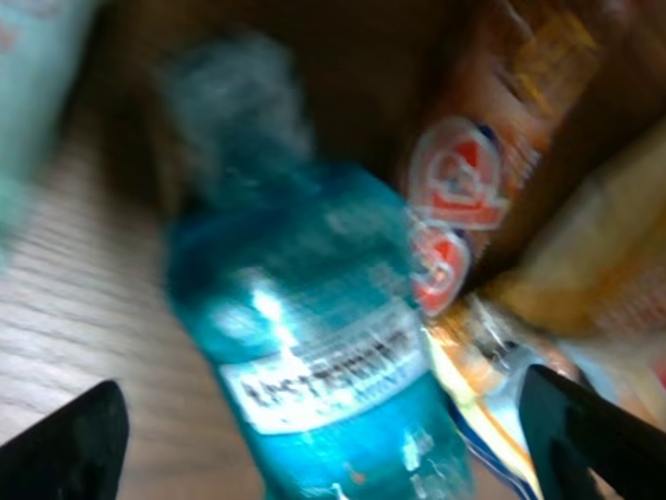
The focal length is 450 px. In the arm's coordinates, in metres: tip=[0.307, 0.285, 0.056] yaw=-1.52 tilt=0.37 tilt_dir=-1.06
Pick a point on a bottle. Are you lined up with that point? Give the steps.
Bottle: pixel (292, 300)
Where the gripper would land: (278, 356)
Error right in the image ≈ 0.004 m
Error up in the image ≈ 0.015 m
Image right, in the arm's axes = (cos(yaw), sin(yaw)) = (cos(-1.52), sin(-1.52)) = (0.051, -0.999)
Image up, in the arm's axes = (-sin(yaw), cos(yaw)) = (0.999, 0.051)
Move = error right * image right + error up * image up = 0.004 * (0.051, -0.999) + 0.015 * (0.999, 0.051) = (0.015, -0.003) m
Goal = tip + move = (0.307, 0.285) + (0.015, -0.003) = (0.322, 0.282) m
Length of the move = sqrt(0.015^2 + (-0.003)^2) = 0.015 m
Lined up (within 0.02 m)? 0.015 < 0.02, so yes
